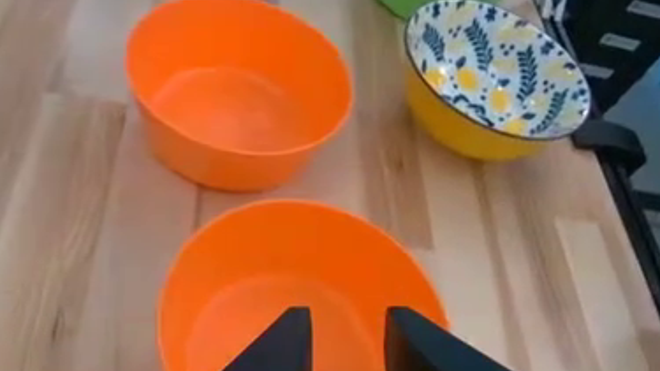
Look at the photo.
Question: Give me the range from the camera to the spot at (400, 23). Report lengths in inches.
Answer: ~17.8 in.

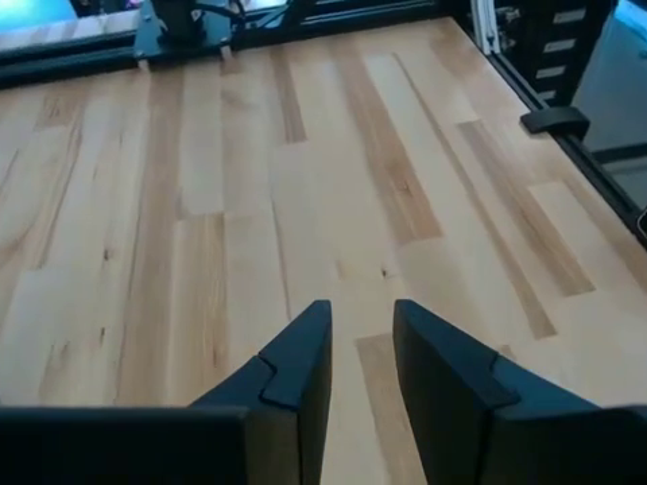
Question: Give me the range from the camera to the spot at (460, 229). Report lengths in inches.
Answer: ~14.0 in.

